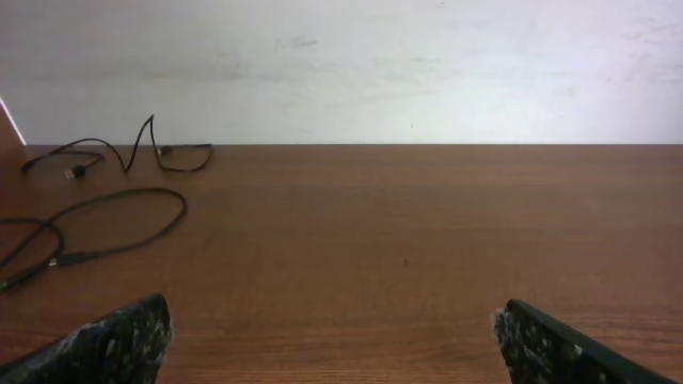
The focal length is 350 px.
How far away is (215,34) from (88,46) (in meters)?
0.207

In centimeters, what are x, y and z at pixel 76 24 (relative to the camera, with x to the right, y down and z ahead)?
(-41.3, -26.1, 53.1)

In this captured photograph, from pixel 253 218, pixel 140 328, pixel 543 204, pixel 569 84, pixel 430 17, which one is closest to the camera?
pixel 140 328

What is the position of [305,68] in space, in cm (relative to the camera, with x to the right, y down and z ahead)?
(-6.0, -20.2, 56.8)

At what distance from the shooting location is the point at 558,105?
23.61 inches

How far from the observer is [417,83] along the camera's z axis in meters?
0.580

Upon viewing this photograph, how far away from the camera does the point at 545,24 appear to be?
534 mm

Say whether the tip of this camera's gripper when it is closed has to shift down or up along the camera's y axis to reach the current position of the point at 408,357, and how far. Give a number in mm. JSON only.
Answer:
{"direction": "down", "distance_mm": 96}

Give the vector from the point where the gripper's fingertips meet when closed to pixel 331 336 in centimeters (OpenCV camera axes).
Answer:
(-0.8, 8.6, 19.0)

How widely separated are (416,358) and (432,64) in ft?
1.503

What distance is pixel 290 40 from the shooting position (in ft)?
1.788

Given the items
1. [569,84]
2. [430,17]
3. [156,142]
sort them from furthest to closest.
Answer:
[156,142]
[569,84]
[430,17]

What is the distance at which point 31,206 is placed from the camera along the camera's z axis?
0.451 metres

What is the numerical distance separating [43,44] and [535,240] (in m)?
0.771

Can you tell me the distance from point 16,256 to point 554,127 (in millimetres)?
796

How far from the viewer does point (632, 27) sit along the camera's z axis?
0.537 meters

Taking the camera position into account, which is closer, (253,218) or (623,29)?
(253,218)

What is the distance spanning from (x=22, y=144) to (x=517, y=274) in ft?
2.707

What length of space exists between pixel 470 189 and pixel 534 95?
239 millimetres

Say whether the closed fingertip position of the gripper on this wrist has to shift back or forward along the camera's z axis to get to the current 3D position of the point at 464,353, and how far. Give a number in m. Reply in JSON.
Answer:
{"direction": "forward", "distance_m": 0.177}

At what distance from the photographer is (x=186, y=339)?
0.281 metres

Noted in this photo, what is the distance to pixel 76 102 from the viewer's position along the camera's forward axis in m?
0.594

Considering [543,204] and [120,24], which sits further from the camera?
[120,24]

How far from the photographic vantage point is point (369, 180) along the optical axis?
0.512 metres

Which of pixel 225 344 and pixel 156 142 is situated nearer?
pixel 225 344

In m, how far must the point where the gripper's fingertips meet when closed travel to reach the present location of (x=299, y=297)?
0.238

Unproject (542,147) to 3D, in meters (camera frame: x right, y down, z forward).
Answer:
(0.362, -0.080, 0.623)
